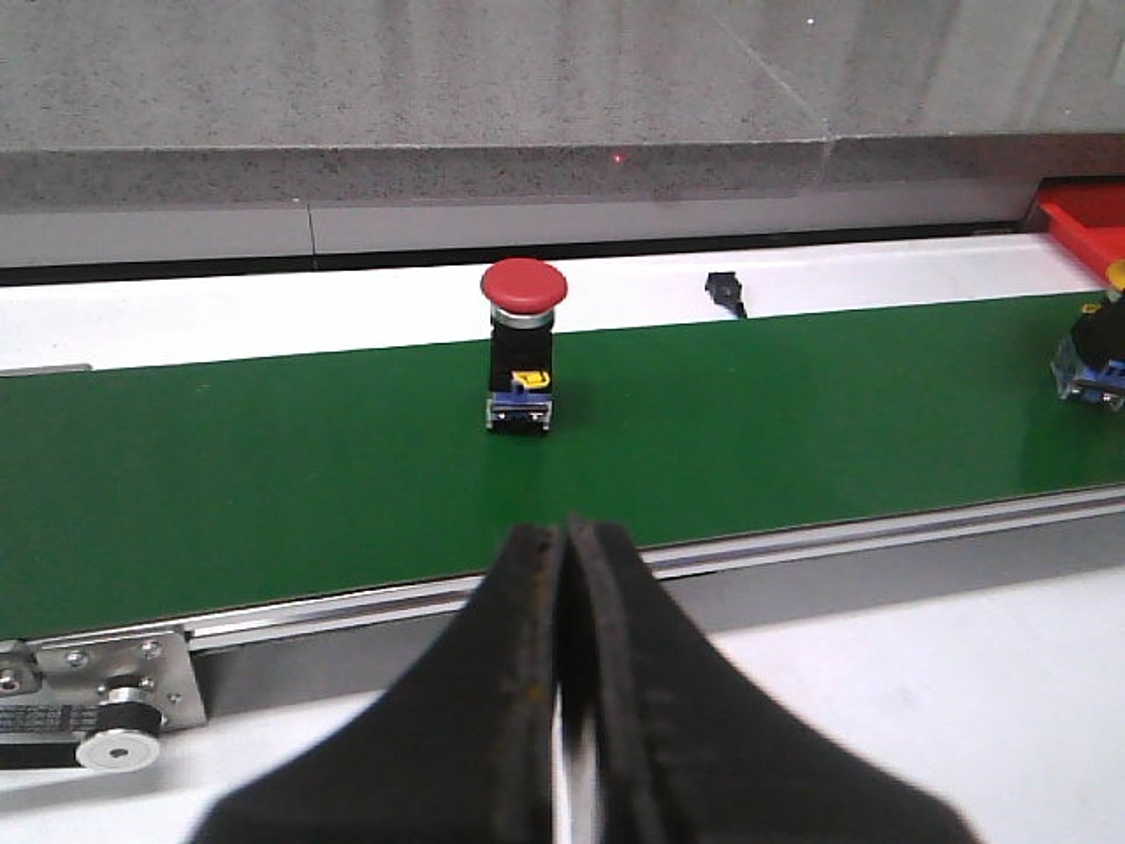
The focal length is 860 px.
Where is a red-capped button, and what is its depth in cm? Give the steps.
Location: (521, 285)
Endpoints: (482, 285), (566, 285)
Size in pixels = 566 - 482 = 84 px
Real size ≈ 3.5 cm
Depth = focal length * real size / size in pixels = 860 * 3.5 / 84 = 35.8 cm
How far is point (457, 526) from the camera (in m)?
0.362
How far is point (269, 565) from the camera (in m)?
0.339
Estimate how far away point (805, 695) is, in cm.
39.2
